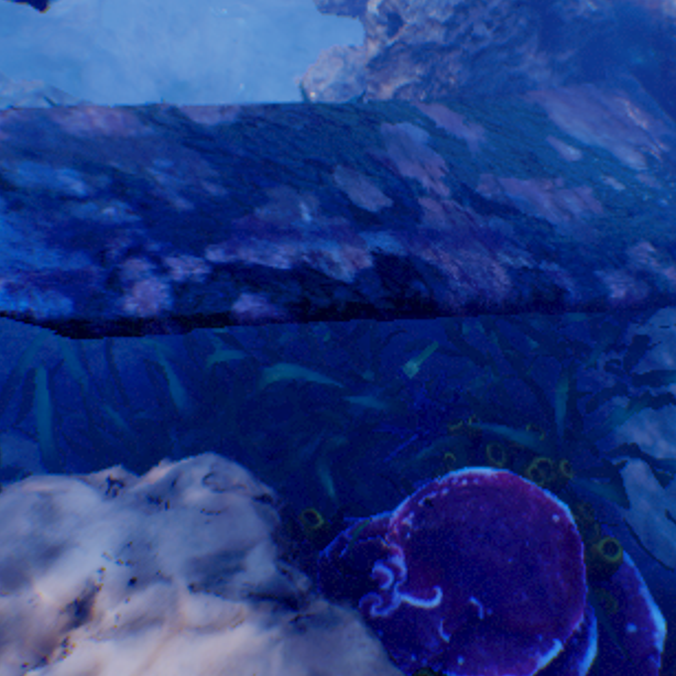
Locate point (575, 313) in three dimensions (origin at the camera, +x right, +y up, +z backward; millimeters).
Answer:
(1898, 200, -5367)

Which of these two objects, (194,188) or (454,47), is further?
(454,47)

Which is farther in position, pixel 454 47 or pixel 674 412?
pixel 454 47

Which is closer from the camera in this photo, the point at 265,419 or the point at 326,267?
the point at 326,267

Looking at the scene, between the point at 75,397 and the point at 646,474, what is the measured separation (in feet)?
13.7

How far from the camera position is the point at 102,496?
13.1ft

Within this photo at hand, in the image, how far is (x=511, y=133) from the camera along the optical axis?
223 inches

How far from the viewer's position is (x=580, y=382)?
16.8 ft

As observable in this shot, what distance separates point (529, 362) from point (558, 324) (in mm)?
363

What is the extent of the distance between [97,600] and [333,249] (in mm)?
1932

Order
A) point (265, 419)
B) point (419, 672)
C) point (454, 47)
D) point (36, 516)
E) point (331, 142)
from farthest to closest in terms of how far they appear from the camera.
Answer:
point (454, 47) > point (265, 419) > point (331, 142) > point (36, 516) > point (419, 672)

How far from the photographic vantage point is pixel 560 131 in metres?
5.88

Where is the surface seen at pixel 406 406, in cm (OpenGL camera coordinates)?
(51, -47, -505)

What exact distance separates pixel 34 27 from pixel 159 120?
33.0ft

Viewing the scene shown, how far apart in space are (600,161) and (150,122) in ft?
12.0

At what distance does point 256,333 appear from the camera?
5933 mm

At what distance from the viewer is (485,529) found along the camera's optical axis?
12.1 feet

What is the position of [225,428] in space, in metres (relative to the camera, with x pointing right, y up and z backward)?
(-0.74, -0.60, -5.17)

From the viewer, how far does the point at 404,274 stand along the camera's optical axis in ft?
12.5

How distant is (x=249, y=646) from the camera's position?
9.33 ft

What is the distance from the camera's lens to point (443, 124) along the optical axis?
17.6 feet

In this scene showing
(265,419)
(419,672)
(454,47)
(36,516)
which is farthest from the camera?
(454,47)

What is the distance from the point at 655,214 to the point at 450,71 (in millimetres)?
2371
